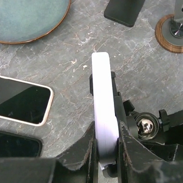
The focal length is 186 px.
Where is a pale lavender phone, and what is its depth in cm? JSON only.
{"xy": [102, 102], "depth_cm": 11.3}
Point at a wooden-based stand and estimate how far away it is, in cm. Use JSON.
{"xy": [177, 32], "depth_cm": 38.6}
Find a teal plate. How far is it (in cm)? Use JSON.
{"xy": [16, 10], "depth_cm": 38.1}
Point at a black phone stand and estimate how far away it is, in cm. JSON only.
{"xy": [126, 7], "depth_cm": 39.9}
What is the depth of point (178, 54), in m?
0.389
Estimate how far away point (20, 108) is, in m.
0.332
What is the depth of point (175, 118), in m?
0.204
